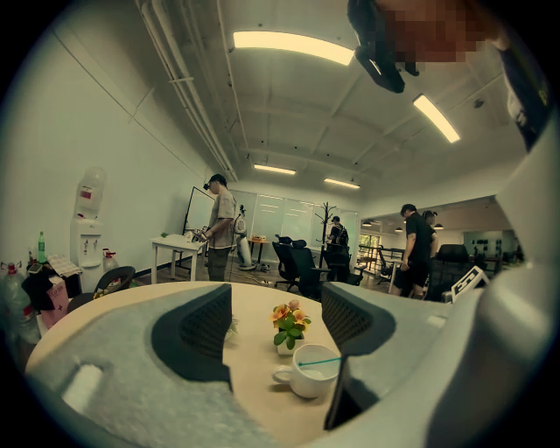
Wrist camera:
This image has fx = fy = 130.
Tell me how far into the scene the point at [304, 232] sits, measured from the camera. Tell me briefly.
Roughly 4.87 meters.
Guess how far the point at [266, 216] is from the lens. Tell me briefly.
About 4.77 meters from the camera.
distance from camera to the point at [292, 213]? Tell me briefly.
4.89 meters or so.
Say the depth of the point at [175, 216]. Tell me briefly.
Depth: 2.32 meters.
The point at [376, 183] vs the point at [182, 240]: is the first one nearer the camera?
No
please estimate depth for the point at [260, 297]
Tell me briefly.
Around 0.60 meters.
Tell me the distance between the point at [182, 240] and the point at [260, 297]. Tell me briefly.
That's roughly 1.55 meters.
